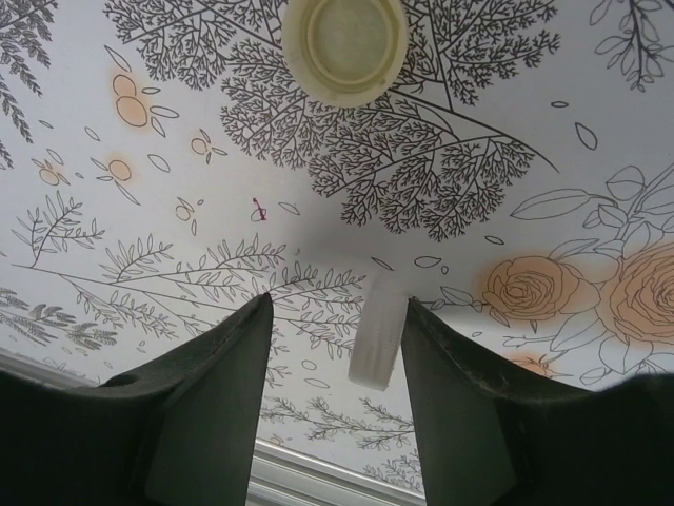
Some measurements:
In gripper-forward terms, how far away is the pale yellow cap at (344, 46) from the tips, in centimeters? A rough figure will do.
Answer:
3
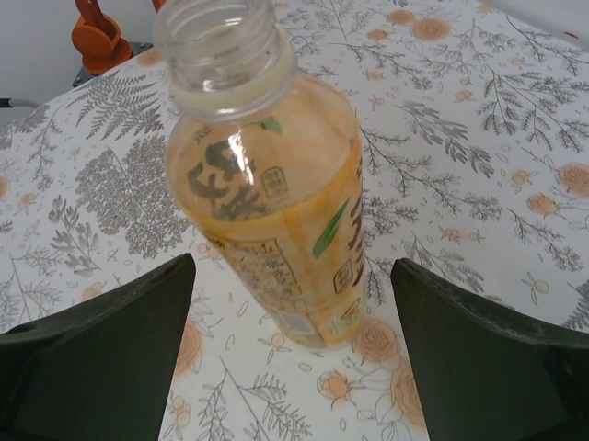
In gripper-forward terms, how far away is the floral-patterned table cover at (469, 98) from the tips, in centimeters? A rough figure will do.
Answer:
22
